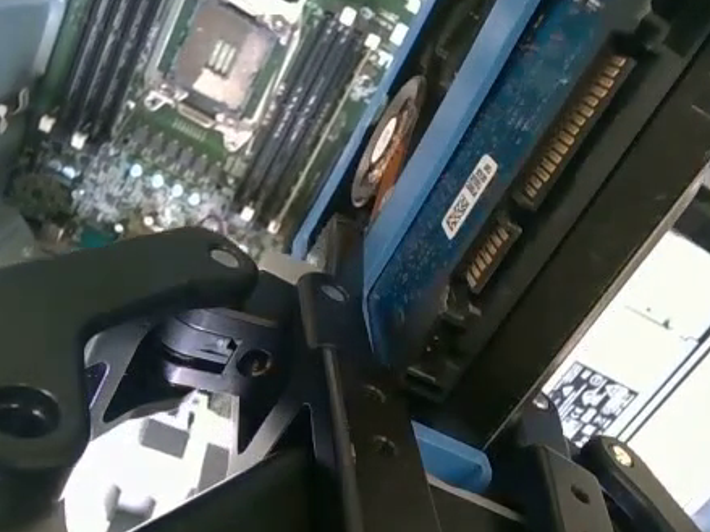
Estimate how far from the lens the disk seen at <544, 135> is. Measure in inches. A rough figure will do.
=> About 4 inches.
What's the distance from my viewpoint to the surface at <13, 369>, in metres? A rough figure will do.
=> Roughly 0.07 metres from the viewpoint.
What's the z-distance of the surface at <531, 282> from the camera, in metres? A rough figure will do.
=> Somewhere near 0.10 metres.
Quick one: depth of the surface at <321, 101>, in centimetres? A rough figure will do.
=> That's 44 centimetres.
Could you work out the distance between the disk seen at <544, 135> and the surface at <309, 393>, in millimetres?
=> approx 53 millimetres
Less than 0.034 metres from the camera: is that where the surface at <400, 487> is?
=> no
